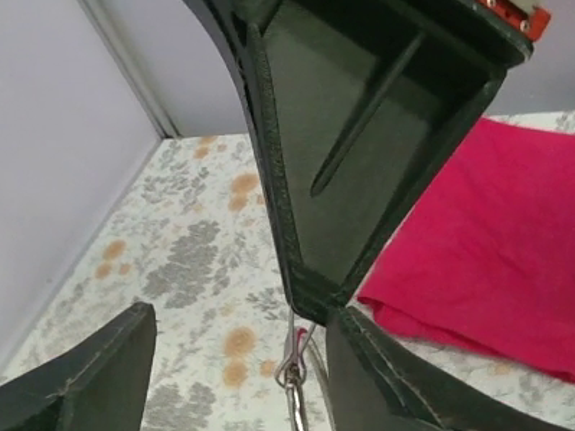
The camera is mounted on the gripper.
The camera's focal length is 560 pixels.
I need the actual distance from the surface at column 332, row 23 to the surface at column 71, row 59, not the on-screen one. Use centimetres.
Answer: Approximately 82.1cm
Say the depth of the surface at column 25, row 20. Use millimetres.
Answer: Approximately 791mm
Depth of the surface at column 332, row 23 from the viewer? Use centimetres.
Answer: Approximately 14.7cm
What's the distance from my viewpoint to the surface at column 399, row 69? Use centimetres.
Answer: Approximately 14.3cm
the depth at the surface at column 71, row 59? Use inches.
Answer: Approximately 34.1in
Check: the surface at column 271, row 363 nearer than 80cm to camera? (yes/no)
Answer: Yes
